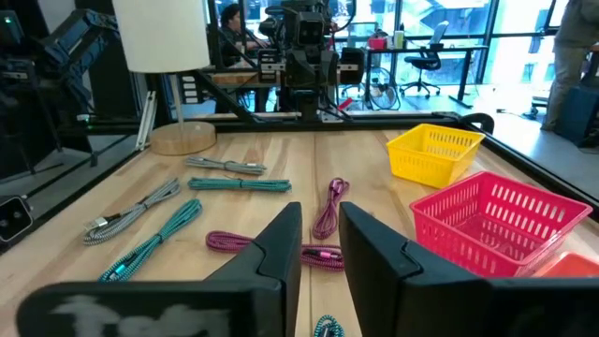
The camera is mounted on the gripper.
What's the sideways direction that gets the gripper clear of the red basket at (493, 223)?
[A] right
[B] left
[B]
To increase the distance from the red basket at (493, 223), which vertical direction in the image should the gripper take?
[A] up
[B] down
[A]
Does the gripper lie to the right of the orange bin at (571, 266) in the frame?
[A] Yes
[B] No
[B]
